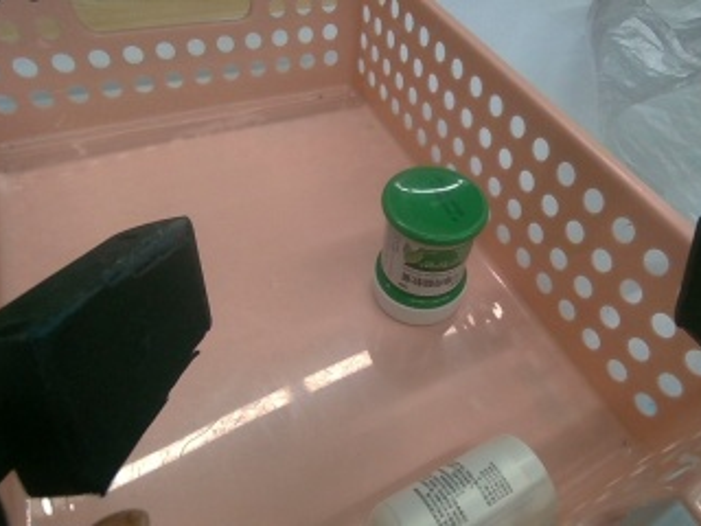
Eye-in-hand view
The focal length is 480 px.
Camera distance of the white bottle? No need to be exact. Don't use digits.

fourteen centimetres

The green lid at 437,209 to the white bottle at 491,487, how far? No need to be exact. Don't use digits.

nine centimetres

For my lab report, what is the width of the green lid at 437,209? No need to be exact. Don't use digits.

four centimetres

